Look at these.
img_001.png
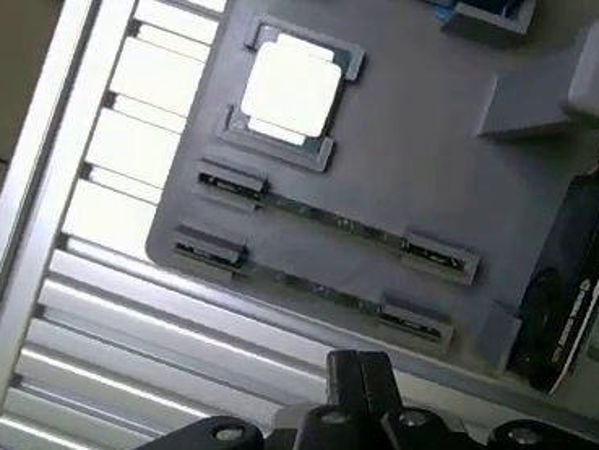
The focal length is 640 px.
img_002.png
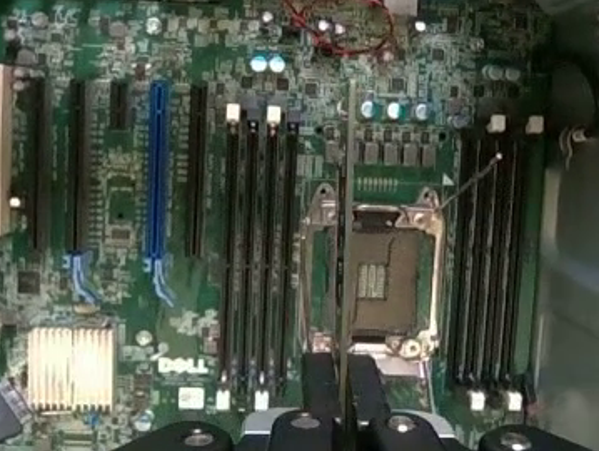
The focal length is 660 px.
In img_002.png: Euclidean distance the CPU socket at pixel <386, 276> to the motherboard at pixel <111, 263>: 0.148 metres
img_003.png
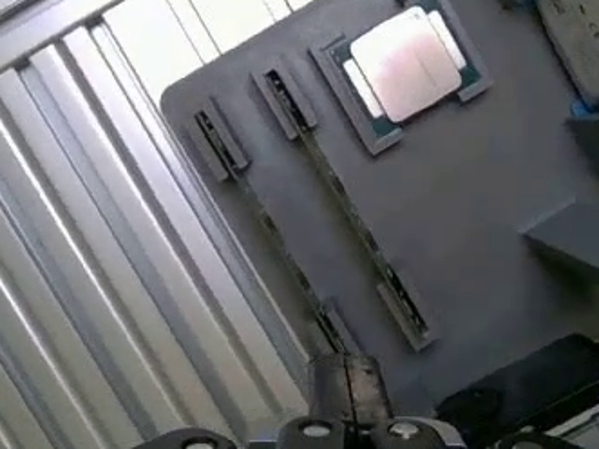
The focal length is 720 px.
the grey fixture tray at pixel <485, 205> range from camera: 0.336 metres
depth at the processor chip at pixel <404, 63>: 0.313 metres
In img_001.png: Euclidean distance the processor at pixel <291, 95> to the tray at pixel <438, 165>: 0.082 metres
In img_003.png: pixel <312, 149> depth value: 0.328 metres
